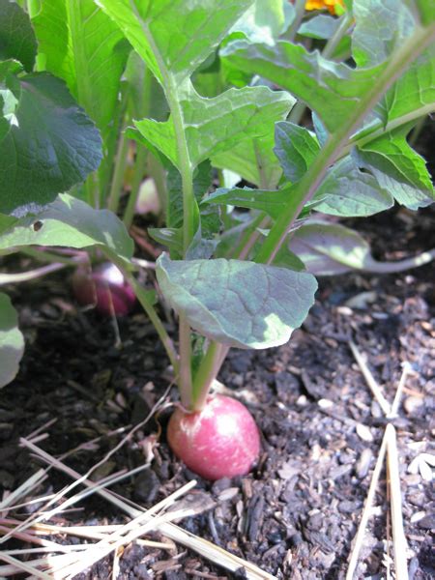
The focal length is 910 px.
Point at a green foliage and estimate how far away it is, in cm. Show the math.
Position in the image: (238, 299)
Opposite edges: (159, 283), (305, 312)
Size in pixels = √((305 − 159)² + (312 − 283)²) = 149 px
Actual size ≈ 4.0 cm
Distance = focal length × actual size / size in pixels = 910 × 4.0 / 149 = 24.4 cm
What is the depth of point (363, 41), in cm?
25.4
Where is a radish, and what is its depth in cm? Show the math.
Position in the image: (216, 438)
Opposite edges: (167, 430), (259, 446)
Size in pixels = √((259 − 167)² + (446 − 430)²) = 93 px
Actual size ≈ 3.3 cm
Distance = focal length × actual size / size in pixels = 910 × 3.3 / 93 = 32.3 cm
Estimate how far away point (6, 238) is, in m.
0.290
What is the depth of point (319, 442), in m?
0.344
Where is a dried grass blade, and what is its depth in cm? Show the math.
Position in the image: (170, 528)
Opposite edges: (23, 443), (275, 578)
Size in pixels = √((275 − 23)² + (578 − 443)²) = 286 px
Actual size ≈ 9.5 cm
Distance = focal length × actual size / size in pixels = 910 × 9.5 / 286 = 30.2 cm
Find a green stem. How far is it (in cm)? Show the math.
Position in the image: (188, 202)
Opposite edges: (132, 5), (188, 405)
Size in pixels = √((188 − 132)² + (405 − 5)²) = 404 px
Actual size ≈ 12.5 cm
Distance = focal length × actual size / size in pixels = 910 × 12.5 / 404 = 28.2 cm
